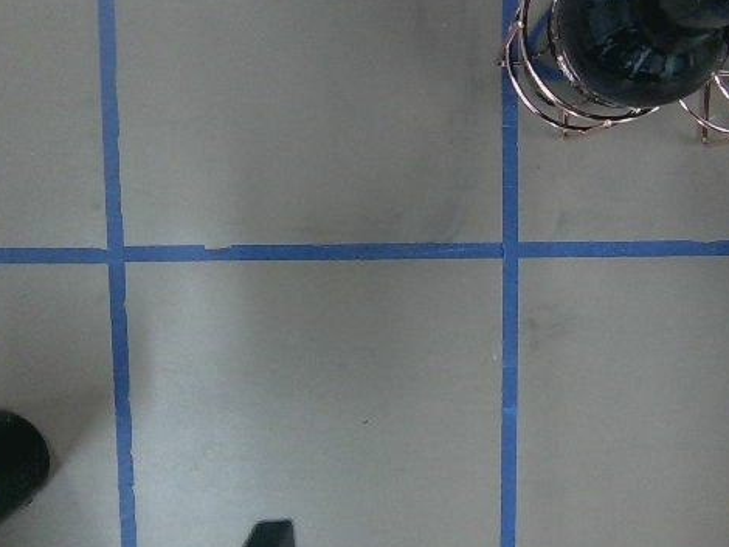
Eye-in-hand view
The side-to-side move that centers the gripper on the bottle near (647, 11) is 5.3 cm right.
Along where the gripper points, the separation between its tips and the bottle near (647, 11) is 9.7 cm.
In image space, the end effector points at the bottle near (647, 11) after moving up.
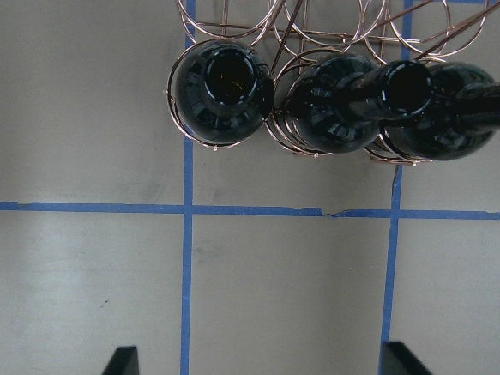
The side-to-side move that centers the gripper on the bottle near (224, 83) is 1.4 cm left.
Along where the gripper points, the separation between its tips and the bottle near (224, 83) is 3.9 cm.
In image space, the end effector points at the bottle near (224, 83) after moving up.
